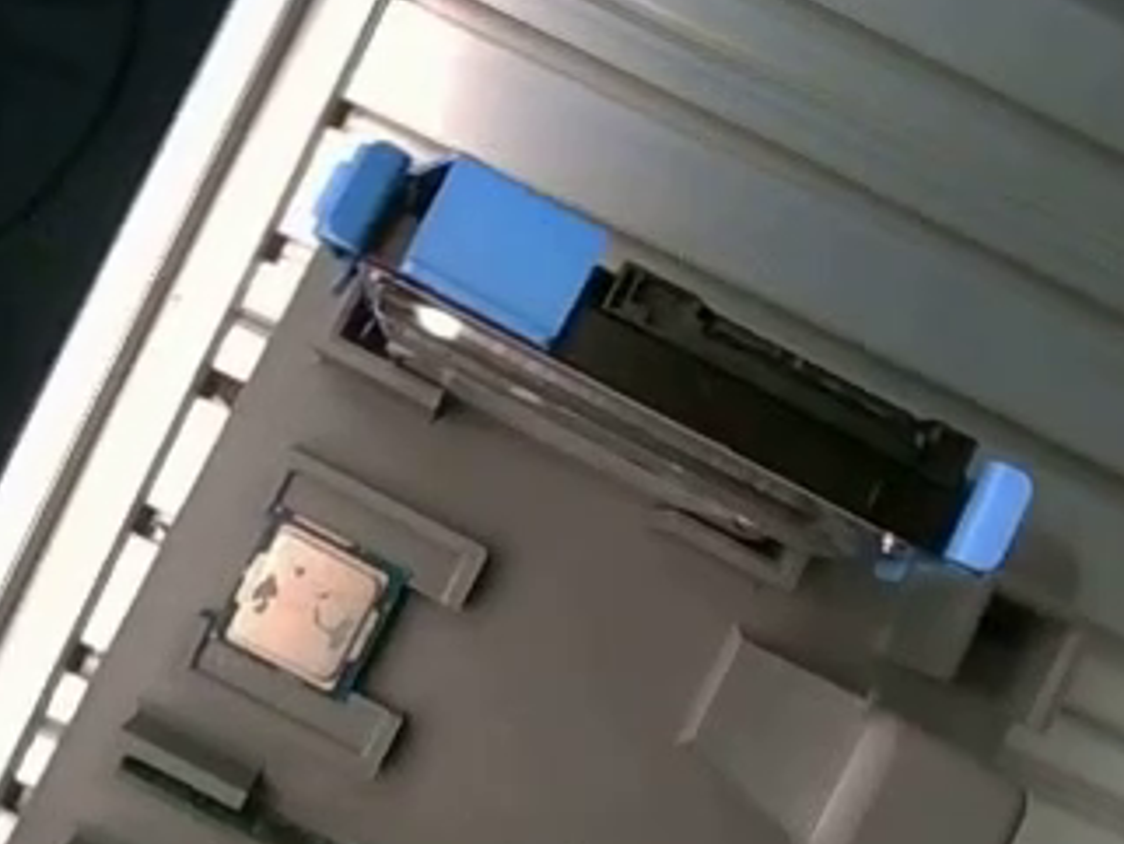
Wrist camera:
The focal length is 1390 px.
**how wide the processor chip at (306, 611) is? Round it.**
0.03m.

